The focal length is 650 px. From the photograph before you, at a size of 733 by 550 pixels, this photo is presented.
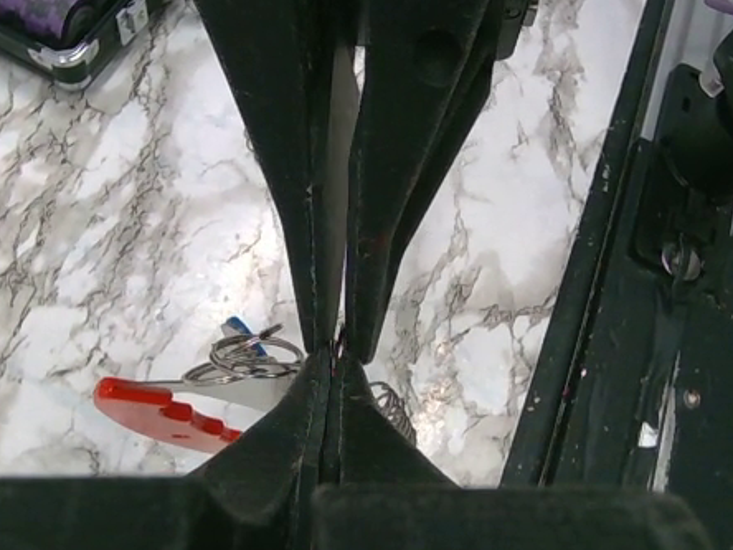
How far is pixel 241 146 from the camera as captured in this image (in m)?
0.413

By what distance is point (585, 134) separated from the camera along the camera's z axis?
489 millimetres

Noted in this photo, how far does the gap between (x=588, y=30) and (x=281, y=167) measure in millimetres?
493

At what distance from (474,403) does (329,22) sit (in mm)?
305

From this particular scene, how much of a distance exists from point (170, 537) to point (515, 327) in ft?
1.271

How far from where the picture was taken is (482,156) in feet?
1.497

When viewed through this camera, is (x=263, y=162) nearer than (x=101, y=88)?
Yes

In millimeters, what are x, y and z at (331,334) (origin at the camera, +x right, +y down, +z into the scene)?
(-8, 14, 150)

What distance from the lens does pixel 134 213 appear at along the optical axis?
1.240 ft

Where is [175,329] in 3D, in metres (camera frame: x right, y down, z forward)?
(-0.106, 0.030, 0.357)

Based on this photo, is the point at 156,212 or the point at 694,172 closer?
the point at 156,212

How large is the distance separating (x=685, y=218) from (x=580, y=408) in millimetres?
172

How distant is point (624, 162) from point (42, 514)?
511 mm

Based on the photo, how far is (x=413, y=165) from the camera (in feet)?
0.384

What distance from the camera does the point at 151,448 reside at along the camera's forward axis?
32.9cm

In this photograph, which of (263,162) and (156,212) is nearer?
(263,162)

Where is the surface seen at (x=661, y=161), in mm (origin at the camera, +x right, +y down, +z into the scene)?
(222, -85, 487)

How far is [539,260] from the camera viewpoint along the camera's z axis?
0.433 metres

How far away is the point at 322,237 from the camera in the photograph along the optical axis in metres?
0.132

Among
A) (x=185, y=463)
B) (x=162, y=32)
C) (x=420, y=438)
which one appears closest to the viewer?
(x=185, y=463)

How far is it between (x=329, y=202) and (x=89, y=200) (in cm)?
29.0

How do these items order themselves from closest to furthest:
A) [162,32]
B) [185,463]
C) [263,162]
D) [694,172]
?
[263,162] < [185,463] < [162,32] < [694,172]

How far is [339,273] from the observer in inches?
5.74
